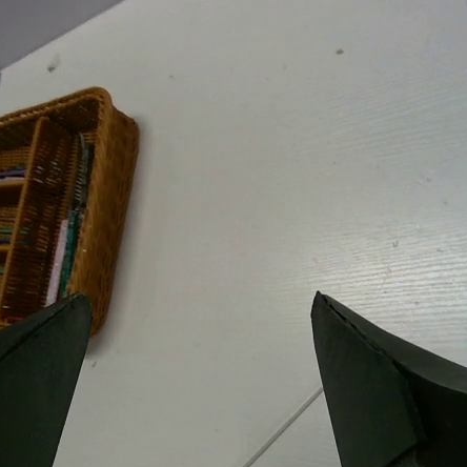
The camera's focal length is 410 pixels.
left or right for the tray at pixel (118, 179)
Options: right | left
left

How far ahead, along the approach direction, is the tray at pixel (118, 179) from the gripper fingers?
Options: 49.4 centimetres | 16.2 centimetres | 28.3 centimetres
28.3 centimetres

